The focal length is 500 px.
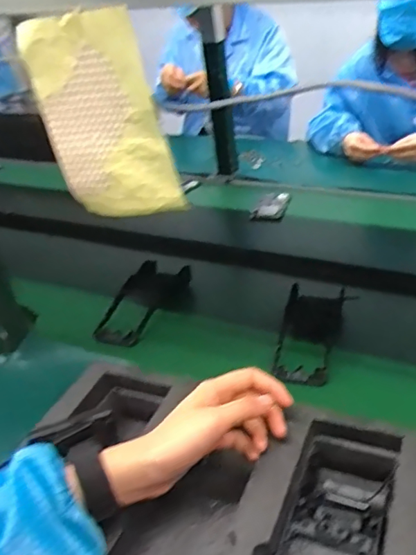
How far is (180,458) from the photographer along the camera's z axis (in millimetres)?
396

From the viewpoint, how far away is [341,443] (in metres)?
0.45

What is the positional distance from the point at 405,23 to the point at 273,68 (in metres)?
0.62

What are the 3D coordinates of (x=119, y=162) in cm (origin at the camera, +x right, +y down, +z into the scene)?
(-8.3, -11.1, 49.9)

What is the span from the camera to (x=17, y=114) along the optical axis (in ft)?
5.36

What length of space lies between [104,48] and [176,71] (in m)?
1.27

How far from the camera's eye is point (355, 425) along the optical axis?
0.44 m

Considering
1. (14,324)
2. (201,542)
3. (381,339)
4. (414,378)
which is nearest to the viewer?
(201,542)

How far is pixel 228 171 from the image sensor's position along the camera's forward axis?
3.933ft

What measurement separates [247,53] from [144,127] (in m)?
1.29

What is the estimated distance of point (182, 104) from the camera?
5.512 feet

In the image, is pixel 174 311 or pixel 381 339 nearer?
pixel 381 339

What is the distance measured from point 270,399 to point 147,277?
0.41 metres

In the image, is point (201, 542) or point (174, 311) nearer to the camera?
point (201, 542)

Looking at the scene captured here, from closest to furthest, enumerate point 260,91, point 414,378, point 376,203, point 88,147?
point 88,147, point 414,378, point 376,203, point 260,91

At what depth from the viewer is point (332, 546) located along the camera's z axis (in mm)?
371

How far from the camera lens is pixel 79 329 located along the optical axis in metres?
0.75

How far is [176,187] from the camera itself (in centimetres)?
48.7

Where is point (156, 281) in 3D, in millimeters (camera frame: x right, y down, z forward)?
(-78, 6, 792)

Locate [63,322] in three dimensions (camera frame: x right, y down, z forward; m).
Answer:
(-0.216, 0.070, 0.787)

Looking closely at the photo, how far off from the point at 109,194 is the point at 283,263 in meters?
0.42

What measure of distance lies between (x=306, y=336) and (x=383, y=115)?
89.7 centimetres

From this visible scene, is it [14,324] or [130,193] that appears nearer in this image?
[130,193]
